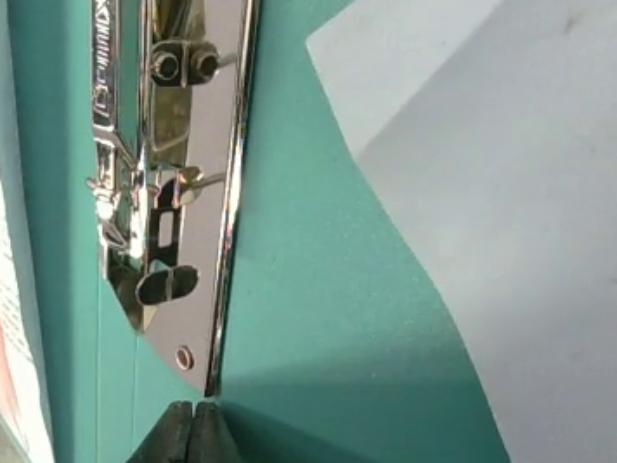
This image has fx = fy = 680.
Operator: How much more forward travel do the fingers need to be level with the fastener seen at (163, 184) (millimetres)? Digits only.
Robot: 18
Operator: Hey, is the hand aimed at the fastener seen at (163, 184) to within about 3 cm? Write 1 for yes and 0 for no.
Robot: 0
